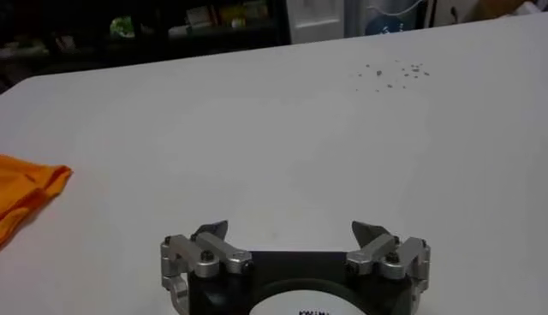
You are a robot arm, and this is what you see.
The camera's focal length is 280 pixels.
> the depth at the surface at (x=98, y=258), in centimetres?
29.4 cm.
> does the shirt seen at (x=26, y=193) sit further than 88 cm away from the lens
No.
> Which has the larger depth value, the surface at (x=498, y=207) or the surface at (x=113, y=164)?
The surface at (x=113, y=164).
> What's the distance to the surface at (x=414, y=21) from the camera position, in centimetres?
156.5 cm.
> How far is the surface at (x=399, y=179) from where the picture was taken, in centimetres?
29.8 cm.
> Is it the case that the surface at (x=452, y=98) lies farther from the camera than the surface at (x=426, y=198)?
Yes.
